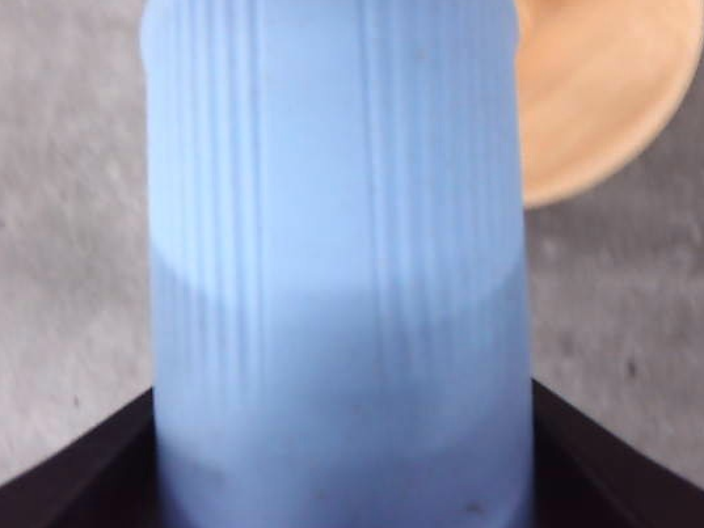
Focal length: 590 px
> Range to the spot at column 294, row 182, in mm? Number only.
74
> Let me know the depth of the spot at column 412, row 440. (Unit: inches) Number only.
3.0
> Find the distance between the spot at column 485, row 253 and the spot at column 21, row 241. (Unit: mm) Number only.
373
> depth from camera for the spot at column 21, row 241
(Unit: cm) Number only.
37.6
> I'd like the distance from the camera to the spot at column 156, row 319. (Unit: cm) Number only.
8.6
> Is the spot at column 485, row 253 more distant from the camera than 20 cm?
No.
